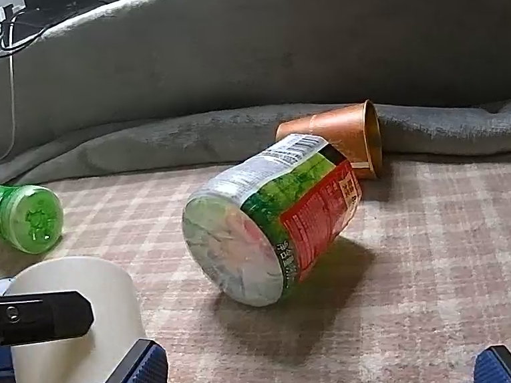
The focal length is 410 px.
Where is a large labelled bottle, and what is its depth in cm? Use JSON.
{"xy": [272, 220], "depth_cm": 21.3}
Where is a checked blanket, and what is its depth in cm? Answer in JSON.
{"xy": [383, 347], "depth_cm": 21.9}
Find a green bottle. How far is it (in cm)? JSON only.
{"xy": [22, 214], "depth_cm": 30.6}
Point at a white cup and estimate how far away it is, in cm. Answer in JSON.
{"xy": [82, 341], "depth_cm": 14.3}
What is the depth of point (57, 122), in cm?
45.5
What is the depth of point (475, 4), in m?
0.34
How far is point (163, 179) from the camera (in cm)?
41.9
